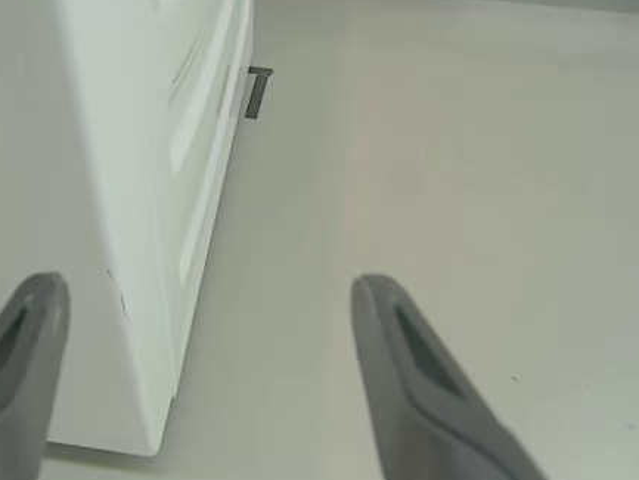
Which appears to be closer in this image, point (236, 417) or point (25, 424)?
point (25, 424)

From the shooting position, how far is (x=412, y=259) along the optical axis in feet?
1.87

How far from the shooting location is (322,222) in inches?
22.90

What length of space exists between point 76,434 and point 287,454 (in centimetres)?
13.2

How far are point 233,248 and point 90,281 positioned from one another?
0.28 m

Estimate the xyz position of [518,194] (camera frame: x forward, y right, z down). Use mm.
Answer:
(629, 156, -37)

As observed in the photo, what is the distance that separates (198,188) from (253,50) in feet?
1.05

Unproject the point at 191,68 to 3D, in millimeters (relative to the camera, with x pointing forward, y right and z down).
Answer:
(365, -65, -88)

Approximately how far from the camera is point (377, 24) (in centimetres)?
77.1

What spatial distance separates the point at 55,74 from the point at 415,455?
161mm

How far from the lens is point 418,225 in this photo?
59.3cm

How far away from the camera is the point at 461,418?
0.279 ft

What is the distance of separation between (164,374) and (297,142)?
0.30 meters

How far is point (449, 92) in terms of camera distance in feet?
2.33

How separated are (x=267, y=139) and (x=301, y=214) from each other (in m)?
0.09

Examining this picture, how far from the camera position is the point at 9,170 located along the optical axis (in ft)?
0.76

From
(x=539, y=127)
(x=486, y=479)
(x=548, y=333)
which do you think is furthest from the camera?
(x=539, y=127)

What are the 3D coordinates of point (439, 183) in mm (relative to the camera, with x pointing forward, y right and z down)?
(626, 94, -46)

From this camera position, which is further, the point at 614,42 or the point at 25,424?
the point at 614,42

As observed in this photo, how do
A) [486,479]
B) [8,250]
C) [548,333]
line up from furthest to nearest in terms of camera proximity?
1. [548,333]
2. [8,250]
3. [486,479]

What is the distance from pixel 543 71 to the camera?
742 mm

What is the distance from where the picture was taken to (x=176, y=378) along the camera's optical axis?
0.42 metres

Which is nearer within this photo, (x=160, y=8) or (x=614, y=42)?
(x=160, y=8)
